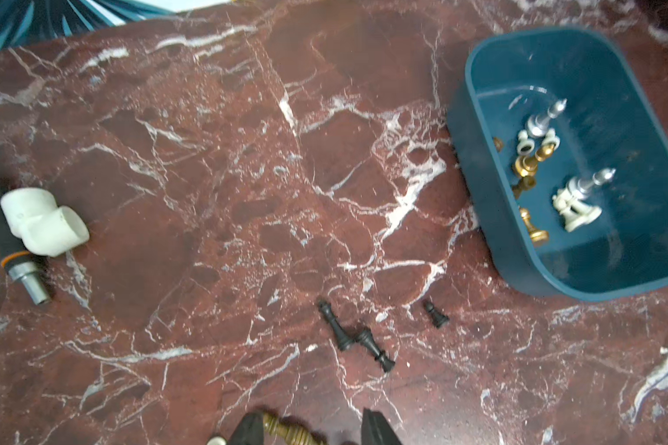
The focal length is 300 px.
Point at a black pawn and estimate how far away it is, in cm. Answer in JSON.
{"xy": [366, 339], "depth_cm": 26.9}
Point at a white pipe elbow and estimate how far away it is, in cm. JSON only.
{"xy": [47, 226], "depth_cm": 26.0}
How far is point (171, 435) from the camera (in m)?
0.258
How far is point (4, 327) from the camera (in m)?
0.271
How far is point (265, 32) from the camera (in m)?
0.357
